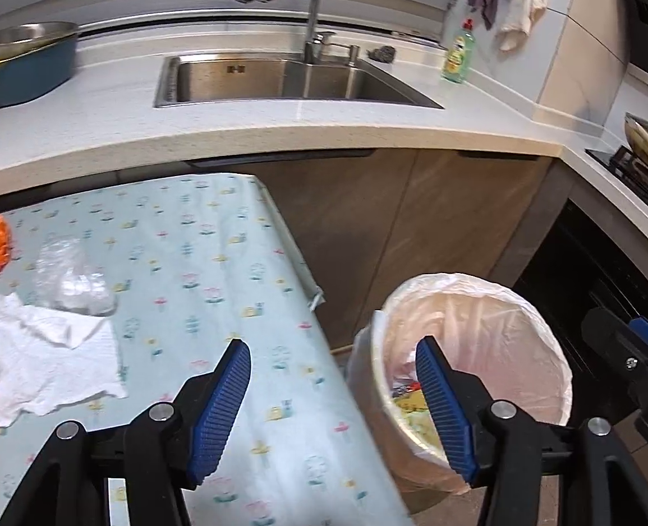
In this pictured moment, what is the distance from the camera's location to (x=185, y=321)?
0.285m

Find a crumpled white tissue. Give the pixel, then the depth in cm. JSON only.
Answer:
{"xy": [50, 365], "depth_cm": 22.2}

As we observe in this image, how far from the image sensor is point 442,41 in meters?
1.038

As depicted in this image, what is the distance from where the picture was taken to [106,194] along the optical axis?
395mm

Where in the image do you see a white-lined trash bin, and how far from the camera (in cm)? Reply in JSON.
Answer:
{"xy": [527, 337], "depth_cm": 38.4}

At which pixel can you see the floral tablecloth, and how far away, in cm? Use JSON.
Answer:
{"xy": [218, 281], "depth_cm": 32.4}

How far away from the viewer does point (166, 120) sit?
0.427m

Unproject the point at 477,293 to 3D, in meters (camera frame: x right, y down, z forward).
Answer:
(0.193, 0.039, 0.404)

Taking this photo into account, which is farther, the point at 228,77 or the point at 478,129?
the point at 228,77

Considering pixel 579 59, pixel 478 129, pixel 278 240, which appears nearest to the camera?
pixel 278 240

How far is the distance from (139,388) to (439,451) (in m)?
0.251

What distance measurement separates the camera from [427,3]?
0.917 metres

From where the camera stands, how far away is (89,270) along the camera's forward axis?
267mm

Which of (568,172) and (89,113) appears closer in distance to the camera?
(89,113)

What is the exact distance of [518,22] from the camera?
694 mm

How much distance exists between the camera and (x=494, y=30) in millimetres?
819

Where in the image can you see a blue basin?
[30, 63]

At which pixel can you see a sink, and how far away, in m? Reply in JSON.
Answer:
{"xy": [285, 79], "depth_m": 0.855}

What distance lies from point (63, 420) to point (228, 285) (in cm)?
20.1

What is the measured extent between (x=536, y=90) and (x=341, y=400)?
987mm

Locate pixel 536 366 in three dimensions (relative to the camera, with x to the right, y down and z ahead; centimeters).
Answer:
(26.8, 13.3, 36.4)

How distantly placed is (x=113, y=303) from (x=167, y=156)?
22.4cm
